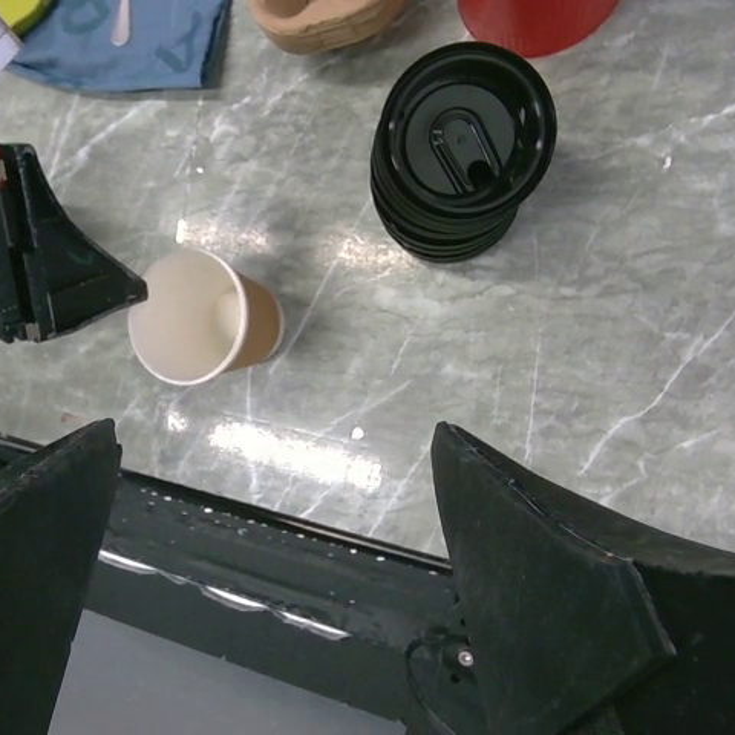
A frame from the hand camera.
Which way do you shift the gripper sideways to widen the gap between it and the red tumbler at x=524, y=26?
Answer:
left
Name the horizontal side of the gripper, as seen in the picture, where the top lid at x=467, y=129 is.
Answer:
right
